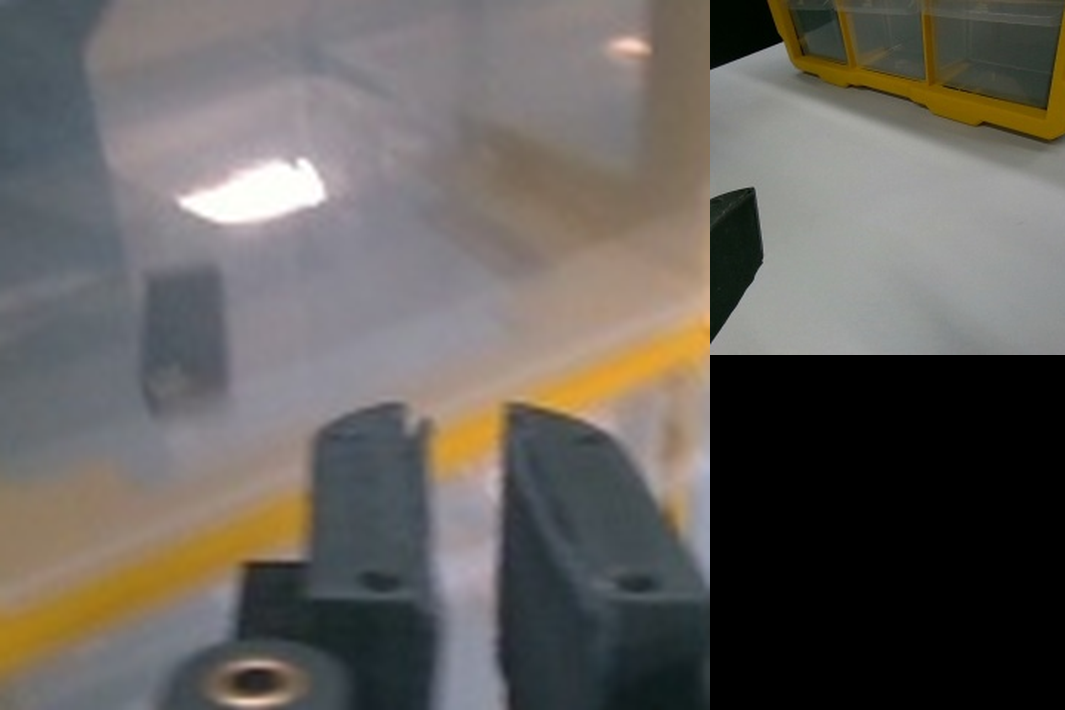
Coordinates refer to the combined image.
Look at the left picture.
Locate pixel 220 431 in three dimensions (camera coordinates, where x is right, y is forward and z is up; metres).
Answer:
(-0.016, 0.133, -0.009)

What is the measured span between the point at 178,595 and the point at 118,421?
0.02 m

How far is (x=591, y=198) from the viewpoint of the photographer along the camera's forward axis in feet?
0.50

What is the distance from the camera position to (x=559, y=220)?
0.15m

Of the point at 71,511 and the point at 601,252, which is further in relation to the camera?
the point at 601,252

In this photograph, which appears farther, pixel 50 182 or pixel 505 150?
pixel 505 150

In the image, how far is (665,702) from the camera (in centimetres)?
7.7

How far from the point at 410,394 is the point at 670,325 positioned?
49mm

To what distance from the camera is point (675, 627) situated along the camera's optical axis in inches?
3.01

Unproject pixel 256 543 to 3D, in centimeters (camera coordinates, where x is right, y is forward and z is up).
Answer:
(-1.1, 13.2, -2.2)

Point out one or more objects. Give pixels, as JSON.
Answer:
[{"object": "clear drawer", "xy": [272, 204]}]

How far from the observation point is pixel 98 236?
11.5 cm

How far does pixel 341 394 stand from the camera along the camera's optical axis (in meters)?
0.14

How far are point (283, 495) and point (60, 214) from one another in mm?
41

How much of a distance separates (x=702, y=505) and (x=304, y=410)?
98mm

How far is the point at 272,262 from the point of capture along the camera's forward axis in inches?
5.03

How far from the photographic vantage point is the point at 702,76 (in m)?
0.15
